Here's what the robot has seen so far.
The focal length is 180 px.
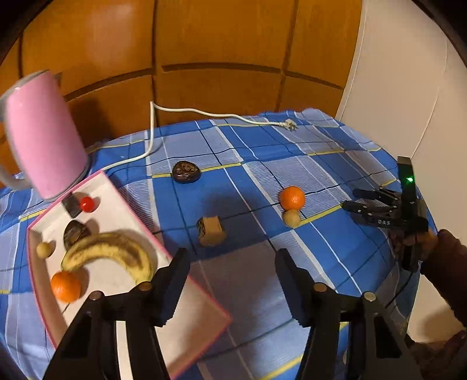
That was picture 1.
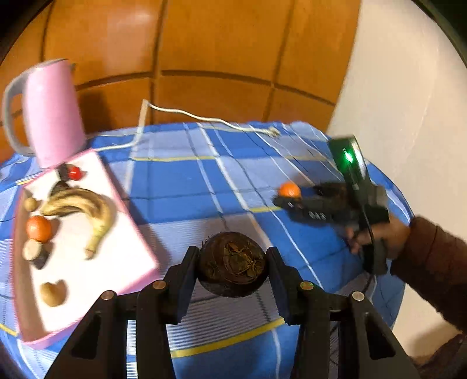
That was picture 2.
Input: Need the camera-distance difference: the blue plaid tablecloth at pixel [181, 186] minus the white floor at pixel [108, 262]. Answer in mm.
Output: 122 millimeters.
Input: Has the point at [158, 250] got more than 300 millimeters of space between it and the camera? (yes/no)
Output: No.
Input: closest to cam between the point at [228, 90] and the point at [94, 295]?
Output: The point at [94, 295].
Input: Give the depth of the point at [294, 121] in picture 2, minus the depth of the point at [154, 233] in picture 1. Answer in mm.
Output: 439 millimeters.
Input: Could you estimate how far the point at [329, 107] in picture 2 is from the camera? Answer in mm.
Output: 648 millimeters.
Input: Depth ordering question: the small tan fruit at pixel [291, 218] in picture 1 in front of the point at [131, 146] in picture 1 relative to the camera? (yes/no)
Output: Yes.
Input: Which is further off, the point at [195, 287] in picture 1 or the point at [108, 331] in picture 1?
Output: The point at [195, 287] in picture 1.
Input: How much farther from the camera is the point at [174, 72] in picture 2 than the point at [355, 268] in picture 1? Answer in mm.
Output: 187 millimeters.
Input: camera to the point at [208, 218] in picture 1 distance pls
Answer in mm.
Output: 204 millimeters.
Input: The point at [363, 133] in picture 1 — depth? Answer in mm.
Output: 592 millimeters.
